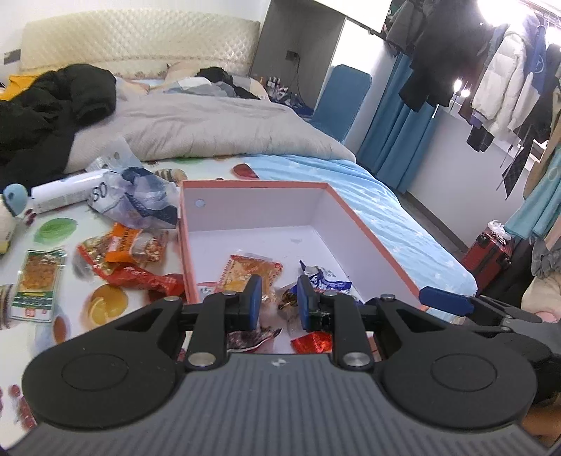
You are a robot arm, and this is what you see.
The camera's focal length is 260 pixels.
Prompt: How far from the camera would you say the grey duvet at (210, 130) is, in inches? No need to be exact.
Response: 29

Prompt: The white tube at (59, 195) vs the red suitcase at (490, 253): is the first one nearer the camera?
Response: yes

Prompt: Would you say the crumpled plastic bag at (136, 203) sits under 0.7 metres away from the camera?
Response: yes

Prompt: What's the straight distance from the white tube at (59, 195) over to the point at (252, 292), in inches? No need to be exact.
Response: 21

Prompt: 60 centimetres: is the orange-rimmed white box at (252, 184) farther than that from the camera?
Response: no

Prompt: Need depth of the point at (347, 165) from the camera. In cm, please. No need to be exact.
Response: 94

